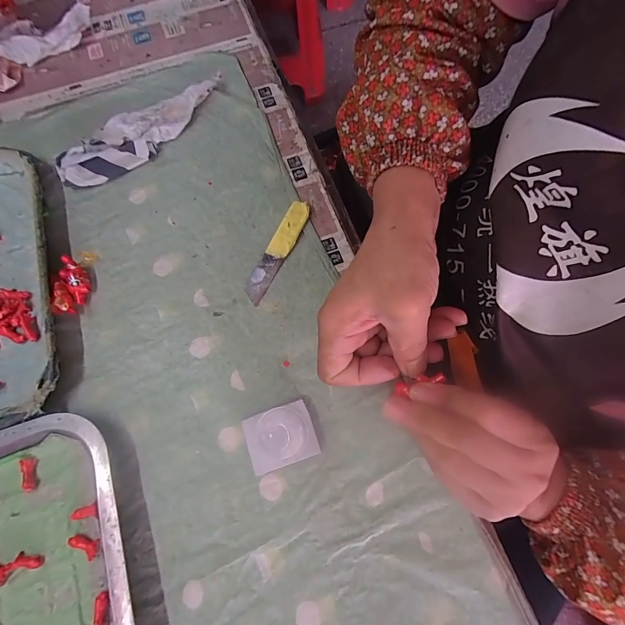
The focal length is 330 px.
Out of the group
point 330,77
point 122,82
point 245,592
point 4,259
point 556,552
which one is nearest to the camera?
point 245,592

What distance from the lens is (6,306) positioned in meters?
0.280

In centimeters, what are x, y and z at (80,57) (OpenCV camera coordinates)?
(-26.2, -28.9, 37.8)

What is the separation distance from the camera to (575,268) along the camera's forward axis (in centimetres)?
23.0

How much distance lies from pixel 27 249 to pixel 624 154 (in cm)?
44.2

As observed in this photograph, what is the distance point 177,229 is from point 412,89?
0.734 feet

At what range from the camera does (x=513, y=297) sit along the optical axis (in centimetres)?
25.1

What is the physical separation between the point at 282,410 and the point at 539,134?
0.249 m

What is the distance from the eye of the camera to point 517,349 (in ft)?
0.882

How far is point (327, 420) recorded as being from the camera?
26.0cm

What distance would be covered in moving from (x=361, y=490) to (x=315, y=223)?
8.98 inches

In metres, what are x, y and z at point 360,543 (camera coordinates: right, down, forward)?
(0.034, 0.162, 0.234)

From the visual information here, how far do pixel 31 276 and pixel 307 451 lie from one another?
281 millimetres

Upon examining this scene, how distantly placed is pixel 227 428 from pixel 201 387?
0.126 feet

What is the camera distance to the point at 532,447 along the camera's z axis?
20.0cm

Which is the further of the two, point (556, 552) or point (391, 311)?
point (556, 552)

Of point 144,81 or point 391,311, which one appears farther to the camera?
point 144,81

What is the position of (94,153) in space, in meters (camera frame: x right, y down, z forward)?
(-0.206, -0.150, 0.316)

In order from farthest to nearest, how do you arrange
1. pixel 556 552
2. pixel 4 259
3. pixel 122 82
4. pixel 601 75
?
pixel 122 82
pixel 4 259
pixel 556 552
pixel 601 75

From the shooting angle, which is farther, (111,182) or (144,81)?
(144,81)

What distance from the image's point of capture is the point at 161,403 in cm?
26.5

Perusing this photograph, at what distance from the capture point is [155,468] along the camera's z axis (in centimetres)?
25.2

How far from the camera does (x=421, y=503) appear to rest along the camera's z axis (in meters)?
0.242
